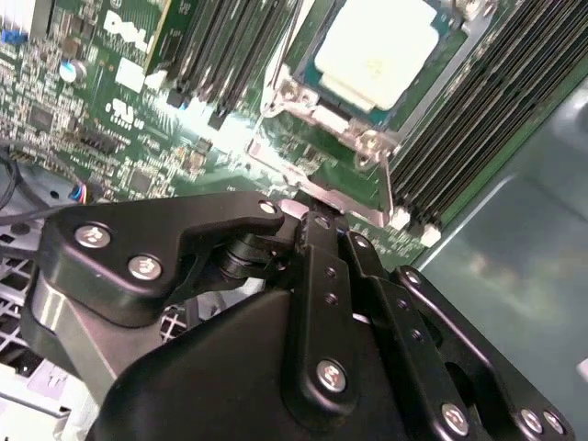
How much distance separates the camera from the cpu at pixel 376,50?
about 16.0 centimeters
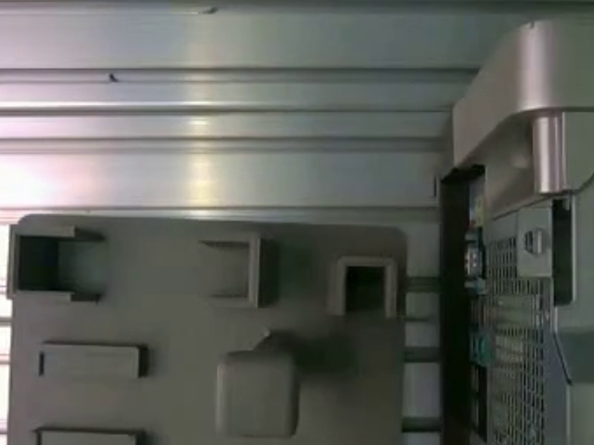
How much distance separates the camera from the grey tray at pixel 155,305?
about 38.6 centimeters
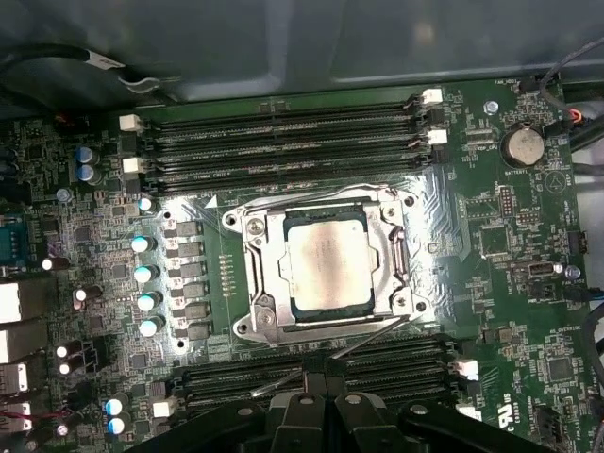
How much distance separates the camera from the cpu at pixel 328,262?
about 19.0 centimeters
